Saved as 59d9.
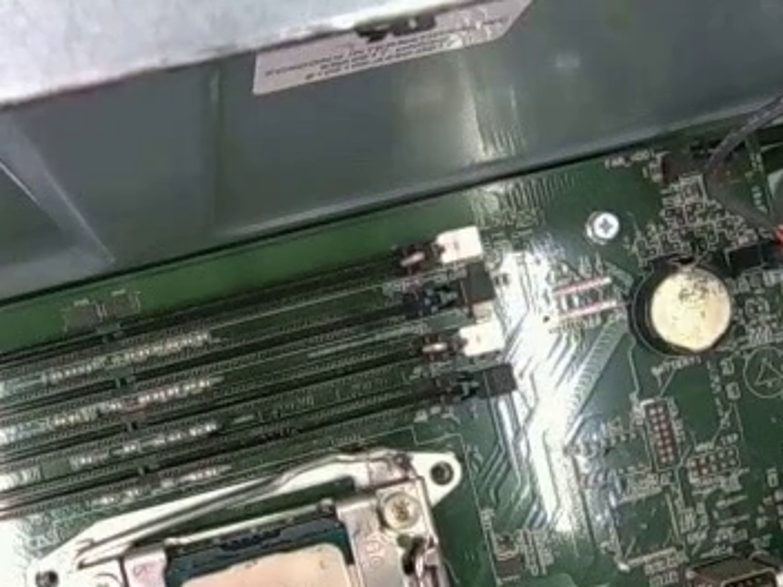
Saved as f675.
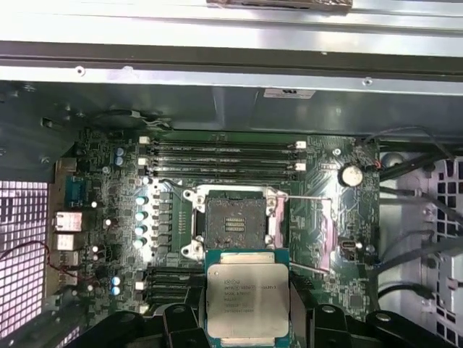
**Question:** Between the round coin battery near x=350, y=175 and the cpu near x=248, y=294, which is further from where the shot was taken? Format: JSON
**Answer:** {"estimate": "round coin battery"}

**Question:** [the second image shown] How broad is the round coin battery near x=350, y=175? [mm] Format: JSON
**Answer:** {"estimate_mm": 23}

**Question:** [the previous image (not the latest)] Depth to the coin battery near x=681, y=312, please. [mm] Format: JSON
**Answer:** {"estimate_mm": 207}

